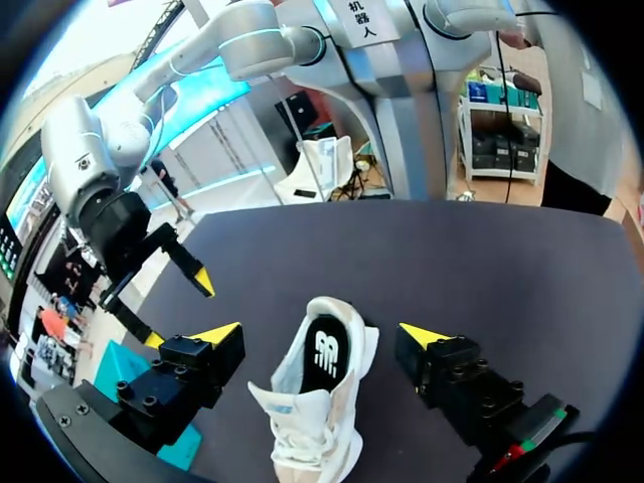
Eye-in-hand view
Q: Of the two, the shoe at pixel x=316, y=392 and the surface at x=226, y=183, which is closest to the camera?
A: The shoe at pixel x=316, y=392
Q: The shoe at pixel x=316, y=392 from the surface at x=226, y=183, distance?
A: About 431.8 centimetres
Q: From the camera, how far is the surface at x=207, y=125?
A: About 288.6 centimetres
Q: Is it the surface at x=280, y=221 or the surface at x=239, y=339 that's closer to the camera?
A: The surface at x=239, y=339
